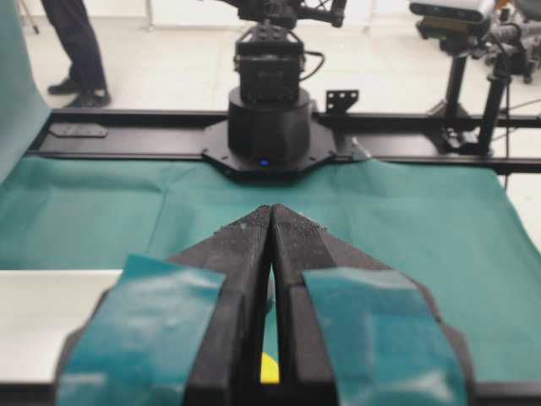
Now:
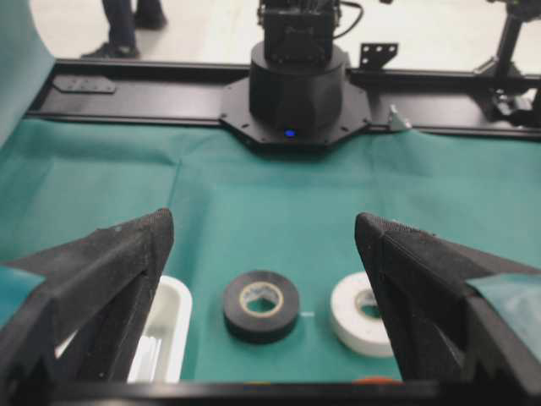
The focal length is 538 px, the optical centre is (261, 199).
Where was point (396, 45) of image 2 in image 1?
[356, 91]
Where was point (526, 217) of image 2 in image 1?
[472, 226]
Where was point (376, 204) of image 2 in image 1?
[341, 218]
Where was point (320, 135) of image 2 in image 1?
[291, 164]
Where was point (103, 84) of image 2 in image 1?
[95, 129]
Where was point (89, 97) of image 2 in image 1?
[83, 140]
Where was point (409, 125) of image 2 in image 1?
[369, 155]
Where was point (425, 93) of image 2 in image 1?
[384, 132]
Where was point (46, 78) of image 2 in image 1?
[43, 125]
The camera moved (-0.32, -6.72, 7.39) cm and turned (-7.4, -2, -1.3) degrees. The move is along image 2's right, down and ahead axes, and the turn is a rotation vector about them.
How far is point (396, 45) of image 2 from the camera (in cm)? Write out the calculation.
Same point in image 1: (356, 91)
Lens distortion: small
With the camera's turn undone = (356, 91) rotated by (7.4, 2, 1.3) degrees = (383, 18)
Shift in y = 18 − 45 = -27 px
Pixels from centre = 18 − 199 = -181 px
Depth = (focal length × move down − pixels from centre × move ahead) ÷ shift = (538 × (-6.72) − (-181) × 7.39) ÷ (-27) = (-3615.36 − (-1337.59)) ÷ (-27) = -2277.77 ÷ (-27) = 84.4 cm
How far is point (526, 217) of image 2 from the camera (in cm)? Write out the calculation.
Same point in image 1: (472, 226)
Lens distortion: small
With the camera's turn undone = (472, 226) rotated by (7.4, 2, 1.3) degrees = (494, 161)
Shift in y = 161 − 217 = -56 px
Pixels from centre = 161 − 199 = -38 px
Depth = (focal length × move down − pixels from centre × move ahead) ÷ shift = (538 × (-6.72) − (-38) × 7.39) ÷ (-56) = (-3615.36 − (-280.82)) ÷ (-56) = -3334.54 ÷ (-56) = 59.5 cm
